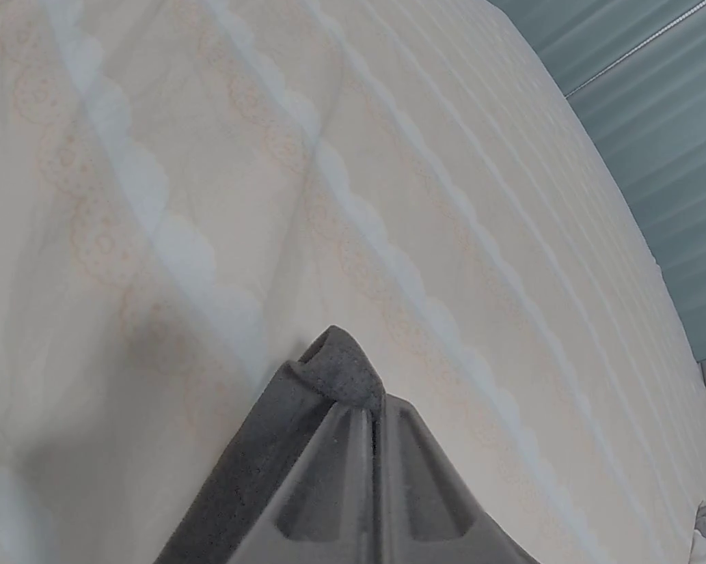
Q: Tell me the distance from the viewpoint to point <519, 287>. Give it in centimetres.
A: 22.0
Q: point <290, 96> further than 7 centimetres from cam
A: Yes.
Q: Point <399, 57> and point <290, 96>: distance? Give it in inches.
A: 5.3
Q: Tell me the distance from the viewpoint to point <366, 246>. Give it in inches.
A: 5.9
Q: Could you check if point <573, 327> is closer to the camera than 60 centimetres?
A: Yes.
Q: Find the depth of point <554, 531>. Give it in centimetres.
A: 16.6
